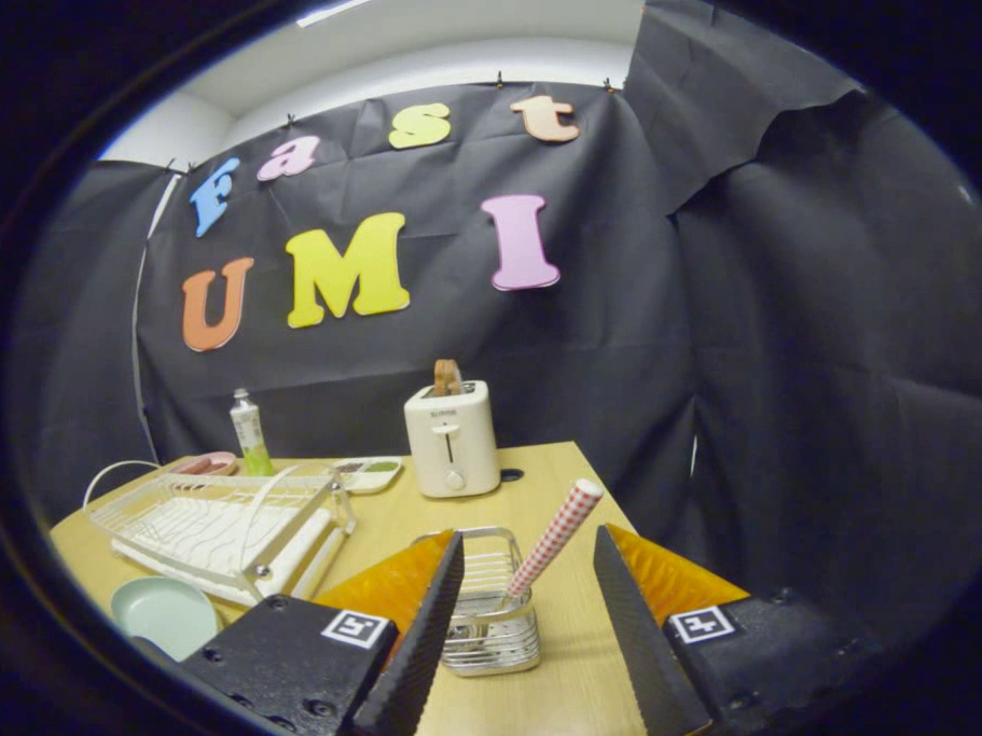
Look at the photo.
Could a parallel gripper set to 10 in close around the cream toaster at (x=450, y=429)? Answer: Yes.
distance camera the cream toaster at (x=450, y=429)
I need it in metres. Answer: Around 0.456 m.
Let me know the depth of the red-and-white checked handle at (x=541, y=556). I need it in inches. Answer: Maybe 5.8 in.
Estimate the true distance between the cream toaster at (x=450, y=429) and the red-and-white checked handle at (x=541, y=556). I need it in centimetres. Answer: It's about 33.2 cm.
